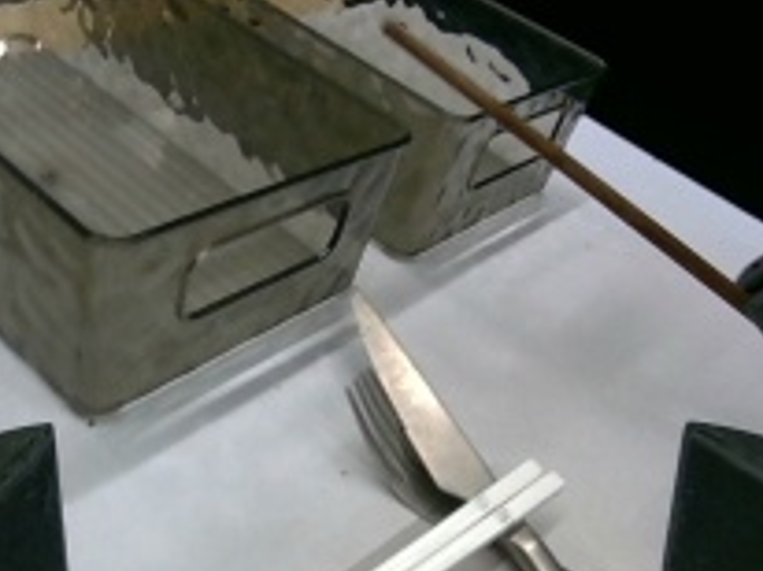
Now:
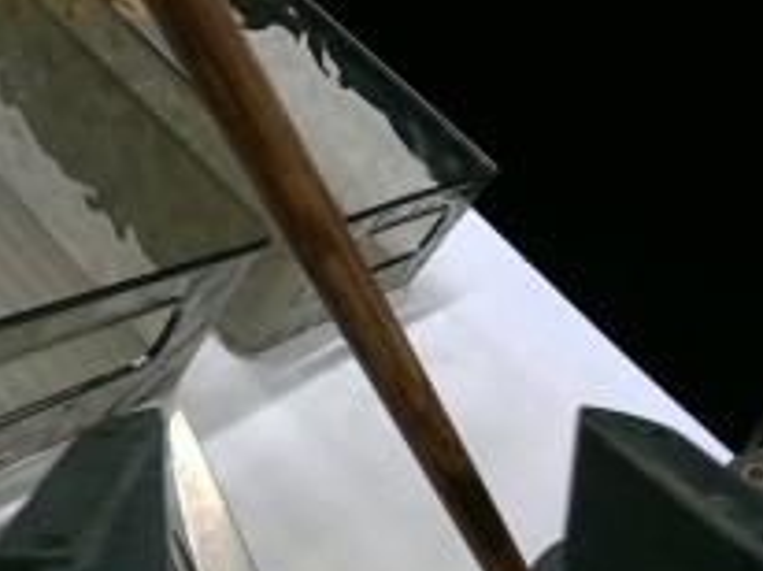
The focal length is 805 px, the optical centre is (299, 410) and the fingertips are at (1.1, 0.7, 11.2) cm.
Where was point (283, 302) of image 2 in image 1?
[429, 207]
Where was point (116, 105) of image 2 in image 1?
[274, 68]
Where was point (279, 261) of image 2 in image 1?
[420, 163]
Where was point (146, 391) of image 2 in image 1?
[329, 285]
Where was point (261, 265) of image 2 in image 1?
[406, 166]
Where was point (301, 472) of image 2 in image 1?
[468, 340]
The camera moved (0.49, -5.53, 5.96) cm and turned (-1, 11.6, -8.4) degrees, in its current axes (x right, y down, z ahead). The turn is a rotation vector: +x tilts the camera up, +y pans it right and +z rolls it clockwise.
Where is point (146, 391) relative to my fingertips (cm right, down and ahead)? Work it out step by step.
In image 1: (329, 285)
Lens distortion: small
With the camera's turn undone = (329, 285) rotated by (1, -11.6, 8.4) degrees = (185, 263)
Shift in y = 263 - 391 = -128 px
Pixels from centre = 263 - 410 = -147 px
Depth = (focal length * move down - pixels from centre * move ahead) / shift = (805 * (-5.53) - (-147) * 5.96) / (-128) = (-4451.65 - (-876.12)) / (-128) = -3575.53 / (-128) = 27.9 cm
Right of the camera = (x - centre x) * depth / focal length = (146 - 299) * 27.9 / 805 = -5.3 cm
Down from the camera = (y - centre y) * depth / focal length = (391 - 410) * 27.9 / 805 = -0.7 cm
Offset = (right, down, depth) - fingertips = (-5.3, -0.7, 27.9) - (1.1, 0.7, 11.2) = (-6.4, -1.4, 16.7) cm
Between the fingers? no
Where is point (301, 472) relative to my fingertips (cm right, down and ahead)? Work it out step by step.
In image 1: (468, 340)
Lens distortion: small
With the camera's turn undone = (468, 340) rotated by (1, -11.6, 8.4) degrees = (312, 341)
Shift in y = 341 - 472 = -131 px
Pixels from centre = 341 - 410 = -69 px
Depth = (focal length * move down - pixels from centre * move ahead) / shift = (805 * (-5.53) - (-69) * 5.96) / (-131) = (-4451.65 - (-411.24)) / (-131) = -4040.41 / (-131) = 30.8 cm
Right of the camera = (x - centre x) * depth / focal length = (301 - 299) * 30.8 / 805 = 0.1 cm
Down from the camera = (y - centre y) * depth / focal length = (472 - 410) * 30.8 / 805 = 2.4 cm
Offset = (right, down, depth) - fingertips = (0.1, 2.4, 30.8) - (1.1, 0.7, 11.2) = (-1.0, 1.7, 19.6) cm
Between the fingers? no
